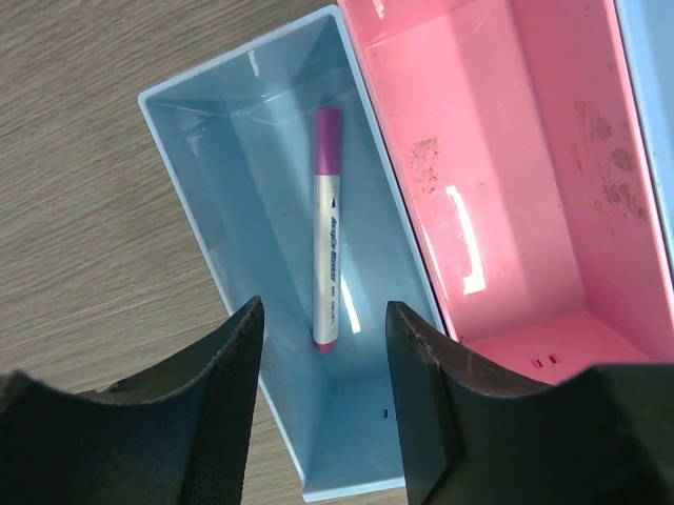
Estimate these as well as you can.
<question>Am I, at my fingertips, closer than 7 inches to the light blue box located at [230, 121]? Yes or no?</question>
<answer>yes</answer>
